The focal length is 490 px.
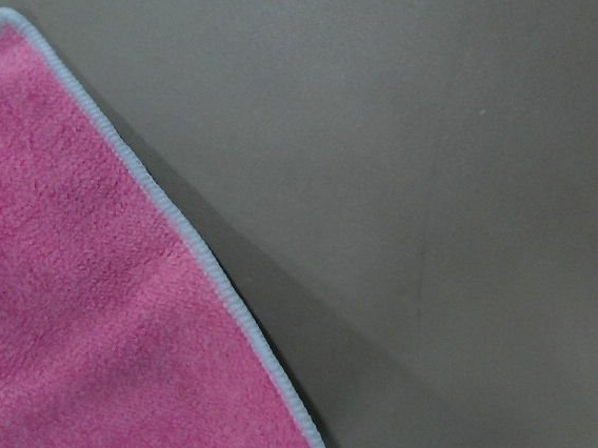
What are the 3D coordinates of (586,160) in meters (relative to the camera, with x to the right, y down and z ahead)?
(0.098, -0.022, 0.167)

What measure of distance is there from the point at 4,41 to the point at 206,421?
181 mm

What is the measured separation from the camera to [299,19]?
0.184 m

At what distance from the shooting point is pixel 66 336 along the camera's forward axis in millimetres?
198

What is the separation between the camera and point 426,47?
0.176m

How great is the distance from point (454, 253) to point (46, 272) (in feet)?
0.532

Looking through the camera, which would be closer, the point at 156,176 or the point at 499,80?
the point at 499,80

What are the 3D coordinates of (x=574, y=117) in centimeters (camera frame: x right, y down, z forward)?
(9.4, -3.6, 16.7)

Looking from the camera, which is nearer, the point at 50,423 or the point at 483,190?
the point at 483,190

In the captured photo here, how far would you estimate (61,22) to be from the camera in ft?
0.660

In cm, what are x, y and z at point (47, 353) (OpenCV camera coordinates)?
(-10.4, 5.4, 19.9)

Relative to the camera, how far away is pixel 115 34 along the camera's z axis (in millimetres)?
197

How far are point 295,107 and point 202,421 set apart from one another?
0.412ft

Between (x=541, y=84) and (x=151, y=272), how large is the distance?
159 millimetres

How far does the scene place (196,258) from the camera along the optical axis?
0.617 ft

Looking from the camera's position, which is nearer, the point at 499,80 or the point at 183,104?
the point at 499,80

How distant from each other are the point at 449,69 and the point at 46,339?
0.191 metres

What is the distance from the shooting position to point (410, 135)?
0.581 ft

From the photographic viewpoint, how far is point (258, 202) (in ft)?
0.615

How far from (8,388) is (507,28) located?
24.1cm

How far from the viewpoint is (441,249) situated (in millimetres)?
176
